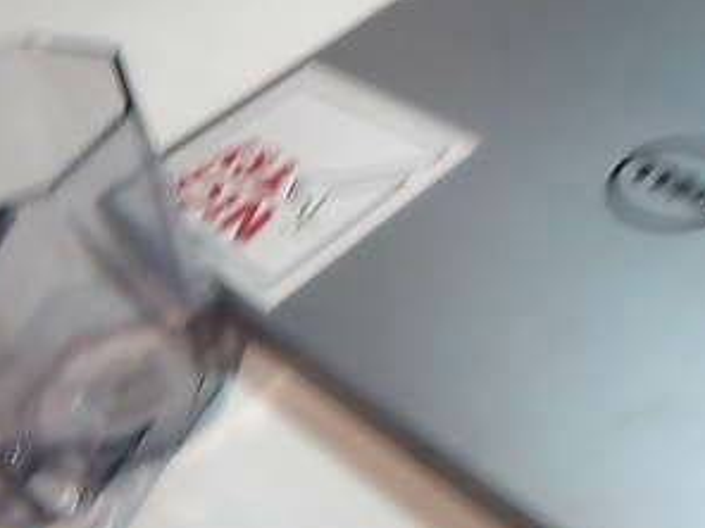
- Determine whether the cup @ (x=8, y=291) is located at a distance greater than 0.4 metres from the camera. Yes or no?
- no
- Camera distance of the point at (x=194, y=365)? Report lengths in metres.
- 0.310 metres
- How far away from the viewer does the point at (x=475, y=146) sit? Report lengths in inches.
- 13.9 inches
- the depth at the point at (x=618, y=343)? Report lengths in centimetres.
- 28.0 centimetres
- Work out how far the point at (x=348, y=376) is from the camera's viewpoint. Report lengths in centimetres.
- 29.5 centimetres
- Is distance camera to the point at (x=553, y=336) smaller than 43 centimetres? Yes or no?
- yes
